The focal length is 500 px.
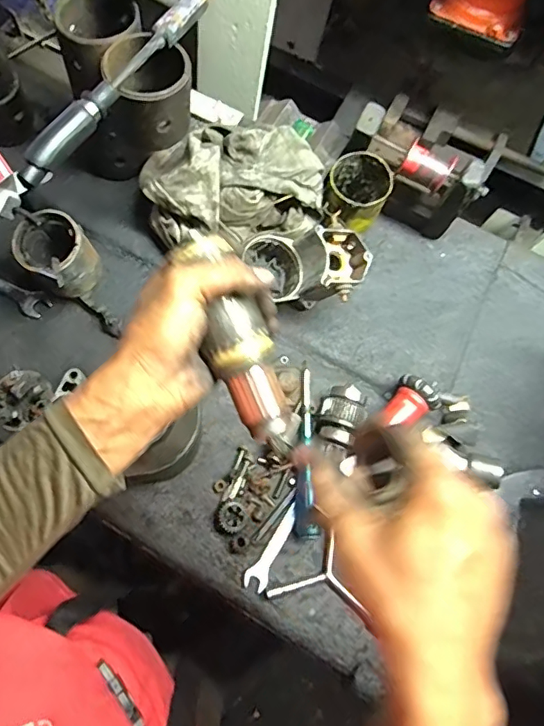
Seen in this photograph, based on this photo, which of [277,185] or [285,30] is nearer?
[277,185]

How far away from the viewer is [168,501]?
58.5 centimetres

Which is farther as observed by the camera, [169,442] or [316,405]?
[316,405]

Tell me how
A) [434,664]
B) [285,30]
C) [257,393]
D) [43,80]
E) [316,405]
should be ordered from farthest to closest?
[285,30], [43,80], [316,405], [257,393], [434,664]

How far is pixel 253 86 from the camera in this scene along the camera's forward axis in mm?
831

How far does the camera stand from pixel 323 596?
57.4cm

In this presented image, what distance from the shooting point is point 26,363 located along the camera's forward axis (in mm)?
603

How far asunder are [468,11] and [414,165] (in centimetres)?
28.7

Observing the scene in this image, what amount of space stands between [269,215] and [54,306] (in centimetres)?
30.3

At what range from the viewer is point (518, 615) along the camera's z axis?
0.512 m

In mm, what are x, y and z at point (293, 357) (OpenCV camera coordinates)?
(23, -11, 651)

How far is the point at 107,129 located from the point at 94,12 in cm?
12.5

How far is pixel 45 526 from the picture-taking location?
0.311m

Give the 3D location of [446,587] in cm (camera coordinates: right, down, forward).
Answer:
(8.1, 10.4, 26.5)

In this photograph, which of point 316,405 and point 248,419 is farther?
point 316,405

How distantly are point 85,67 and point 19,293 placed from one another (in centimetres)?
29.4

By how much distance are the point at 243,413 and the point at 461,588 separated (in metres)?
0.153

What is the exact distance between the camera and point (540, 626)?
1.579ft

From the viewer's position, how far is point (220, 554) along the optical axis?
1.886 ft

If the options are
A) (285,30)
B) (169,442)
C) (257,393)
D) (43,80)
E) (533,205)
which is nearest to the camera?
(257,393)

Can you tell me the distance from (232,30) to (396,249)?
44.2 centimetres

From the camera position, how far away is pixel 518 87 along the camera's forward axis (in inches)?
88.11

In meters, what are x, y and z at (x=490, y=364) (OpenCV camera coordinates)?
(0.279, -0.004, 0.696)
